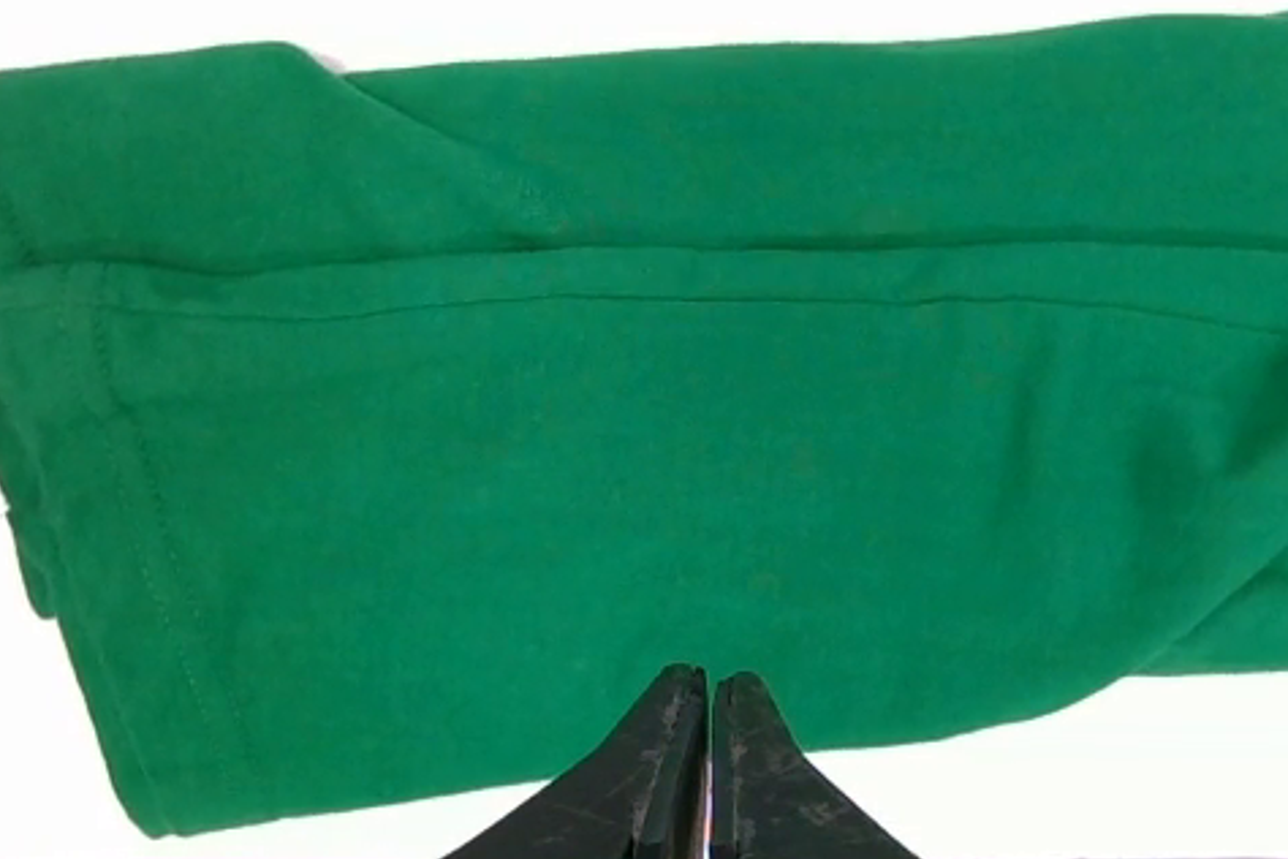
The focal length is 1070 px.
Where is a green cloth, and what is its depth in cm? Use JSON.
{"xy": [949, 384], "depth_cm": 23.6}
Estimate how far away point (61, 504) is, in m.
0.217
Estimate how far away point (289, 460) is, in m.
0.222
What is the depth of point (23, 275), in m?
0.202
